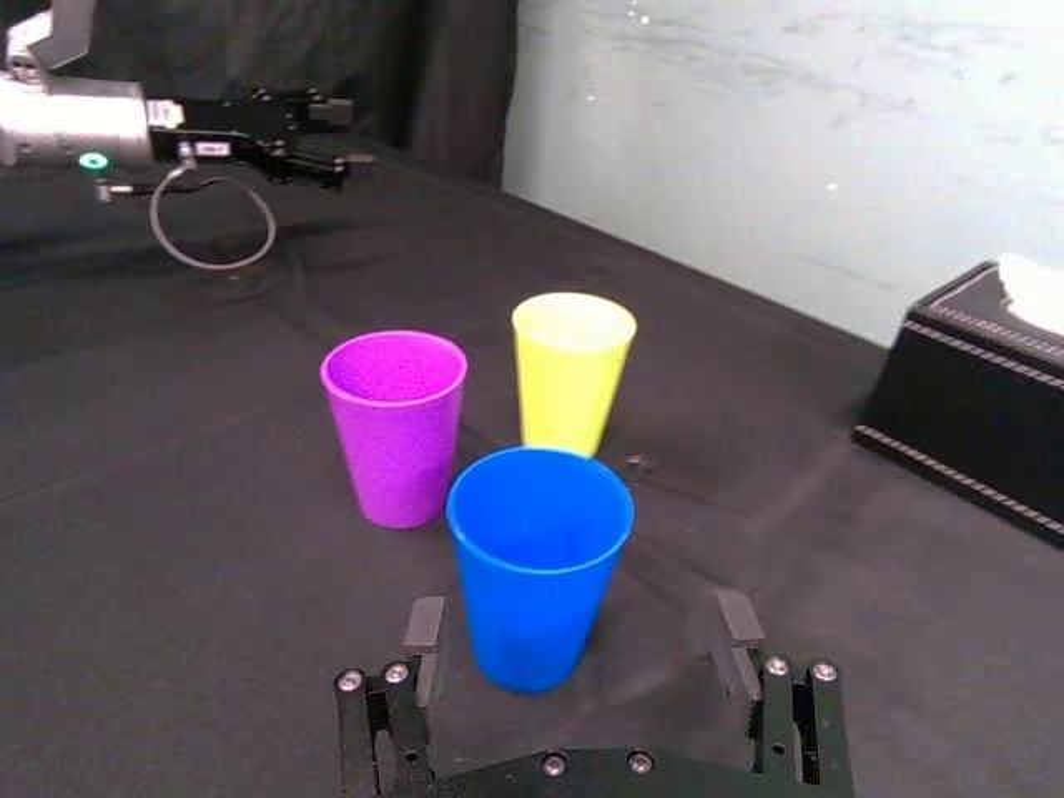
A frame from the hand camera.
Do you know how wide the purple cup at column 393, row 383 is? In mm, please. About 52 mm.
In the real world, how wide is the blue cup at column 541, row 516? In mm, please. About 54 mm.
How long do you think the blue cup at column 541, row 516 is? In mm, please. About 90 mm.
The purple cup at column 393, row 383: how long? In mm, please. About 95 mm.
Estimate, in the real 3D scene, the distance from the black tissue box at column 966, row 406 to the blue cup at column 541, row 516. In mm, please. About 252 mm.
